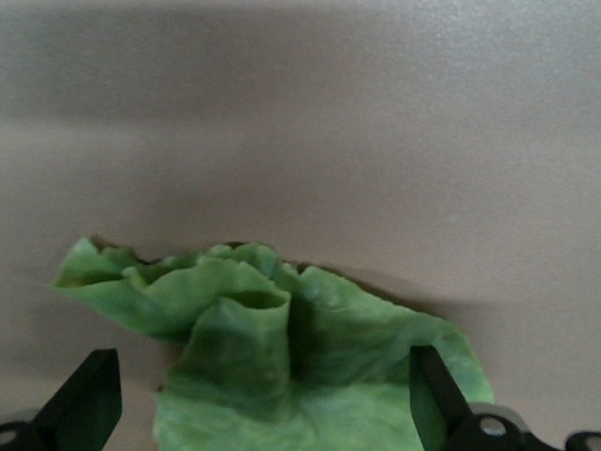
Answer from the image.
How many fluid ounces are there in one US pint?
There are 16 US fluid ounces in one US pint.

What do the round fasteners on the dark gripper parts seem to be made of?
They seem to be made of metal.

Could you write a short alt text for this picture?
A crinkled green leaf lies on a plain greyish-beige surface between two black gripper fingers.

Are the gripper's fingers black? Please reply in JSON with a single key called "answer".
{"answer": "yes"}

